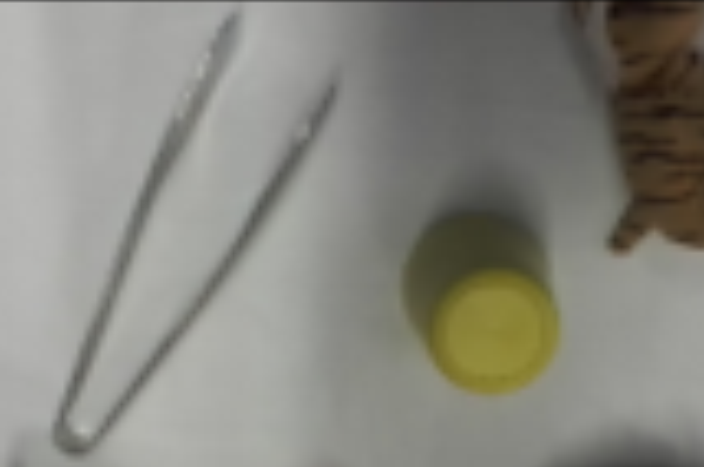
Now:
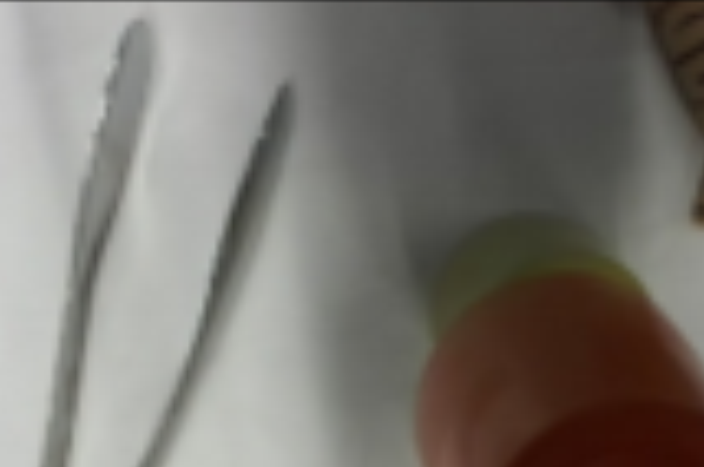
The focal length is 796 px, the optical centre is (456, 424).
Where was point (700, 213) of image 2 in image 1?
[613, 243]
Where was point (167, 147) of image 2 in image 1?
[234, 104]
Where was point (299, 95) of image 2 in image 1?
[342, 88]
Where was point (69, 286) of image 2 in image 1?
[137, 190]
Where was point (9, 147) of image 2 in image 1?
[112, 75]
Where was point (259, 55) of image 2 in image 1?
[319, 52]
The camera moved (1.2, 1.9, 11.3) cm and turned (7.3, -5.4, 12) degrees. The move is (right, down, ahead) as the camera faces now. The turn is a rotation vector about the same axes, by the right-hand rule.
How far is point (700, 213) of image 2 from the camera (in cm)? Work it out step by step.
Match in image 1: (613, 243)
Lens distortion: small
Without the rotation = (613, 243) rotated by (-7.3, 5.4, -12) degrees = (657, 308)
Disparity in y = 308 − 213 = 95 px
Pixels from centre = 308 − 424 = -116 px
Depth = (focal length × move down − pixels from centre × move ahead) / disparity = (796 × 1.9 − (-116) × 11.3) / 95 = (1512.4 − (-1310.8)) / 95 = 2823.2 / 95 = 29.7 cm
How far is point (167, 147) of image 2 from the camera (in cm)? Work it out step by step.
Match in image 1: (234, 104)
Lens distortion: small
Without the rotation = (234, 104) rotated by (-7.3, 5.4, -12) degrees = (272, 264)
Disparity in y = 264 − 147 = 117 px
Pixels from centre = 264 − 424 = -160 px
Depth = (focal length × move down − pixels from centre × move ahead) / disparity = (796 × 1.9 − (-160) × 11.3) / 117 = (1512.4 − (-1808)) / 117 = 3320.4 / 117 = 28.4 cm
